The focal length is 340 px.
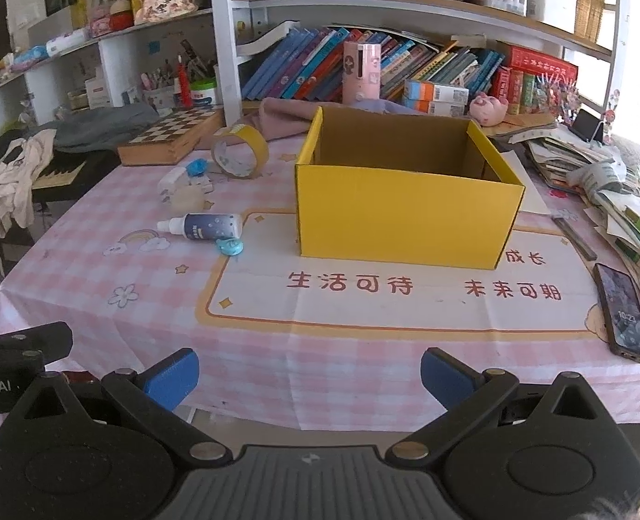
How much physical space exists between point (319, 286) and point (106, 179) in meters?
0.53

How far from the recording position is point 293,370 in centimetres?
32.2

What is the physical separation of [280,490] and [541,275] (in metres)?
0.45

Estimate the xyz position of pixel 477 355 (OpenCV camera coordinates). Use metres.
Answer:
(0.154, 0.092, 0.302)

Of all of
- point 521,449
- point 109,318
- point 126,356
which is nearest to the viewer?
point 521,449

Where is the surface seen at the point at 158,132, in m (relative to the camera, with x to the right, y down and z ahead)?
(-0.347, -0.279, 0.655)

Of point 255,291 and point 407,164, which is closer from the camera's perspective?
point 255,291

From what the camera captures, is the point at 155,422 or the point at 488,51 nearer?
the point at 155,422

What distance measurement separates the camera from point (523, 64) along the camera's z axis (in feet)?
2.19

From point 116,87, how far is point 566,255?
46.87 inches

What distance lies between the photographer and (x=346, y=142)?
20.65 inches

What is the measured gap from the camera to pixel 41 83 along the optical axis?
0.82m

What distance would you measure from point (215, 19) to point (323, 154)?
17.66 inches

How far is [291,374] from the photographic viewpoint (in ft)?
1.07

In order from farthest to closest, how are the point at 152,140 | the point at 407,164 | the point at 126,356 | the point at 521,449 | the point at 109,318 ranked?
1. the point at 152,140
2. the point at 407,164
3. the point at 126,356
4. the point at 109,318
5. the point at 521,449

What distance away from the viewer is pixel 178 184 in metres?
0.50

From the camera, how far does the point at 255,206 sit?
498 millimetres

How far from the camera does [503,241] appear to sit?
361 mm

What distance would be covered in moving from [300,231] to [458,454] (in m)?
0.34

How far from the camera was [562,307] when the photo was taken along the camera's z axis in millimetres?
342

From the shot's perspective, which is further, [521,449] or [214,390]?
[214,390]

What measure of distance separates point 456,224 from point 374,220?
0.298ft

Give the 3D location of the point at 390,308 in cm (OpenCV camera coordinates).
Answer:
(7.3, 5.0, 34.9)
